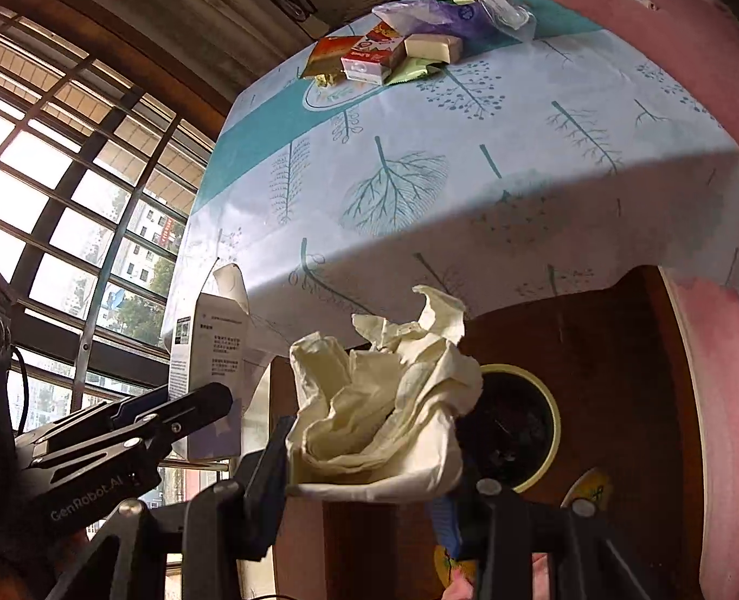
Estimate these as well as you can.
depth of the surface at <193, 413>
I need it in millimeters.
The z-distance from the camera to the surface at <193, 413> is 133 millimetres.

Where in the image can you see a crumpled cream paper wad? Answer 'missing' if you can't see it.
<386, 408>

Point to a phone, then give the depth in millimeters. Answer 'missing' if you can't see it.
missing

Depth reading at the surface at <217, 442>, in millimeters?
The surface at <217, 442> sits 154 millimetres from the camera.

